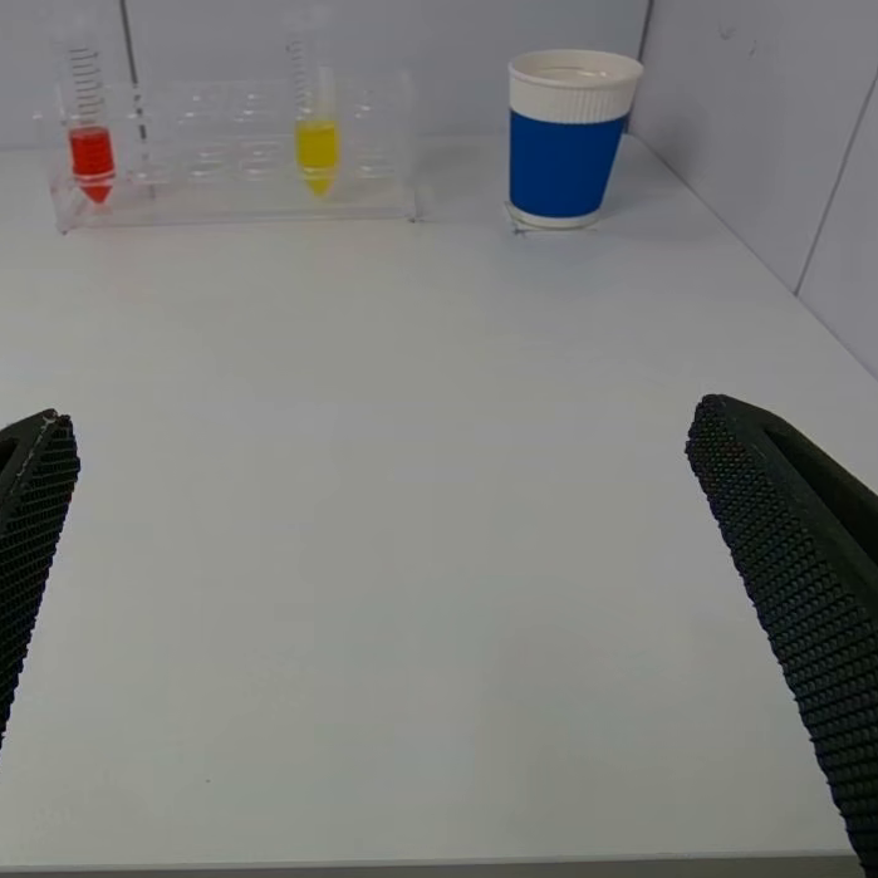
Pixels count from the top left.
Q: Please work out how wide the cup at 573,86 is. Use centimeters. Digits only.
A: 6
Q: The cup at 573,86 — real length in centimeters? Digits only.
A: 11
